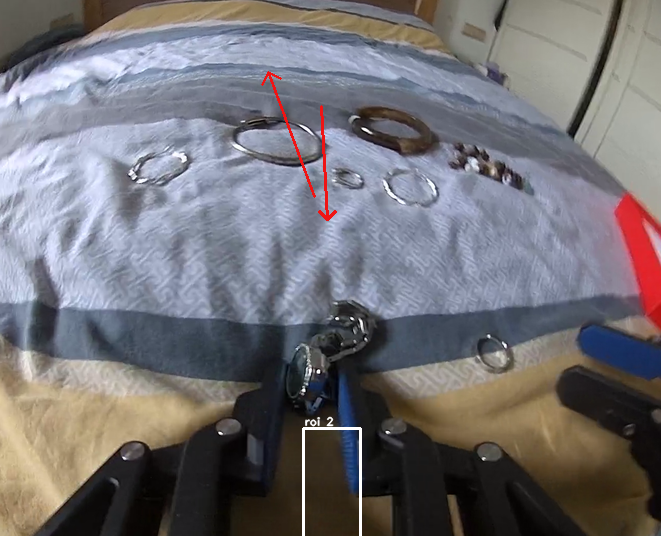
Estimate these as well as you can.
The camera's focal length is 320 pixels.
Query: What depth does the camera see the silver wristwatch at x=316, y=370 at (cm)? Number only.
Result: 10.3
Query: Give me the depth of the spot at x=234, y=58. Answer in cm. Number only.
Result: 42.2
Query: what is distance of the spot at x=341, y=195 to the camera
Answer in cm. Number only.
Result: 18.7
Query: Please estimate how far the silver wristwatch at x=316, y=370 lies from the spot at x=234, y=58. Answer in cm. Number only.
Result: 52.0
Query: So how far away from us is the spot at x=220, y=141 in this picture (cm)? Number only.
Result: 20.6
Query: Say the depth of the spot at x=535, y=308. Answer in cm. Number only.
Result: 15.4
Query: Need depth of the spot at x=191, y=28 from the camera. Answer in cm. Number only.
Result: 69.2
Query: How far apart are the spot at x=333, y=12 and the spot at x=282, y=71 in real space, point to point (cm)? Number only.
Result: 96.4
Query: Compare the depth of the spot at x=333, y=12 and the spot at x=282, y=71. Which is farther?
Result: spot at x=333, y=12
